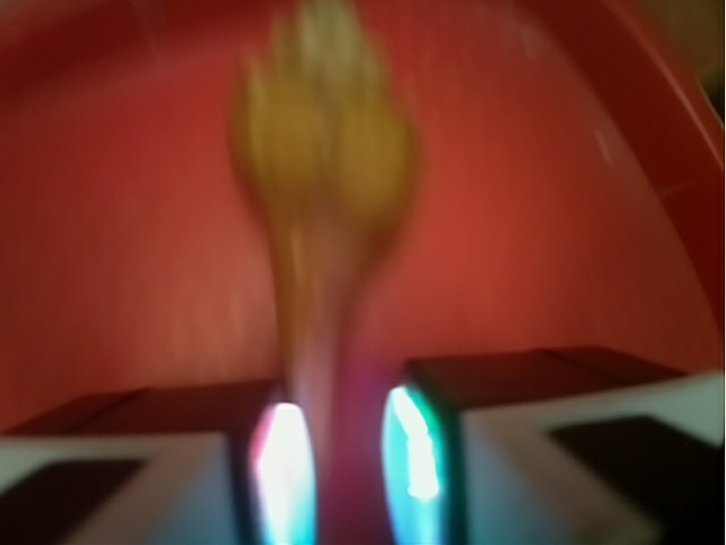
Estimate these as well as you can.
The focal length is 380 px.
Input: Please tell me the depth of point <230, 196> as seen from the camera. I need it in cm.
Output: 7.7 centimeters from the camera.
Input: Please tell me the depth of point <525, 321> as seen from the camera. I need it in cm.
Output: 7.9 centimeters from the camera.
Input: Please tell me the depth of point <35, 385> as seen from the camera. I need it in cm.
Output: 6.6 centimeters from the camera.
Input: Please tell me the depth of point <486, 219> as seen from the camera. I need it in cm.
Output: 8.2 centimeters from the camera.
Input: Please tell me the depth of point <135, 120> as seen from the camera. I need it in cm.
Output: 7.8 centimeters from the camera.
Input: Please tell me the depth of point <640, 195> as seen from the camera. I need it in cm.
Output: 8.8 centimeters from the camera.
